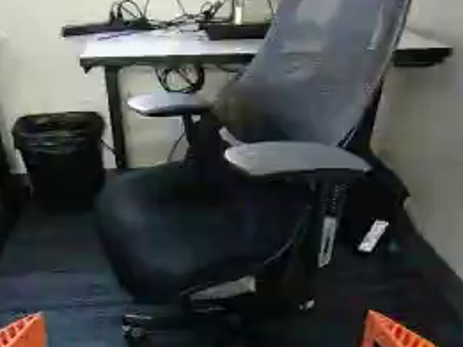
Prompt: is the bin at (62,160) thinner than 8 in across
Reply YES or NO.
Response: NO

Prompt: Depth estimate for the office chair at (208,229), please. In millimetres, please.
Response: The camera is 912 mm from the office chair at (208,229).

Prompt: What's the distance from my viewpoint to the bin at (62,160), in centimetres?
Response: Looks like 185.2 cm.

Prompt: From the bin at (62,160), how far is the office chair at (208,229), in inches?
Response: I get 45.6 in.

